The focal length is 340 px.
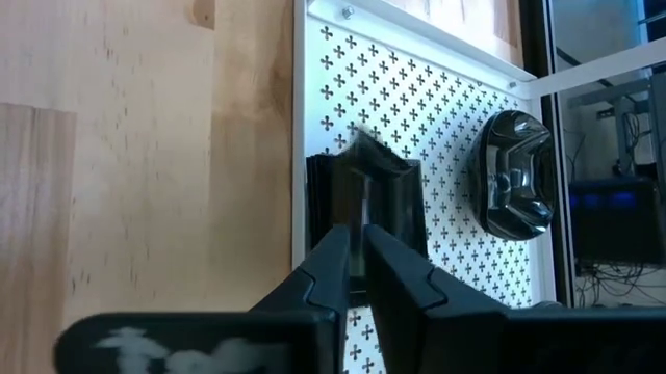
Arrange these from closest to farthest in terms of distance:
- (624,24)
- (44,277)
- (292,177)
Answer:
(44,277) < (292,177) < (624,24)

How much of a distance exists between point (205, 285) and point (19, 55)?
0.10 m

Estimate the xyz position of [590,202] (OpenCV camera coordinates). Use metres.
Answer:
(1.621, 0.104, 2.097)

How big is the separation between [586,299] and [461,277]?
9.132ft

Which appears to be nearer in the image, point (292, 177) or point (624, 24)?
point (292, 177)

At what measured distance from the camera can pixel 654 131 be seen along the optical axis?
2224 millimetres

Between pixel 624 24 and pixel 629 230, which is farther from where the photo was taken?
pixel 624 24

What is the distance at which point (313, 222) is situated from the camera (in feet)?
0.47

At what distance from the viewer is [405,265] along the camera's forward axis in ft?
0.25

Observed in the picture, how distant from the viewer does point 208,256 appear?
0.13 m

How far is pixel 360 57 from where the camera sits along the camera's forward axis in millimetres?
186

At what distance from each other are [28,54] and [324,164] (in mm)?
105

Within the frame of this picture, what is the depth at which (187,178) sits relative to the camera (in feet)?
0.43

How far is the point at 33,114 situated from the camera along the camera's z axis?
0.11m

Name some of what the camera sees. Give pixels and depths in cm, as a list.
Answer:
- tray [417,94]: 21.0 cm

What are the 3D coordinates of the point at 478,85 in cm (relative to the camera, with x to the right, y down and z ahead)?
(11.0, -7.4, 25.1)

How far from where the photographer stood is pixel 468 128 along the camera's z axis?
0.784 feet

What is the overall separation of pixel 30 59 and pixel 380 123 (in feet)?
0.48
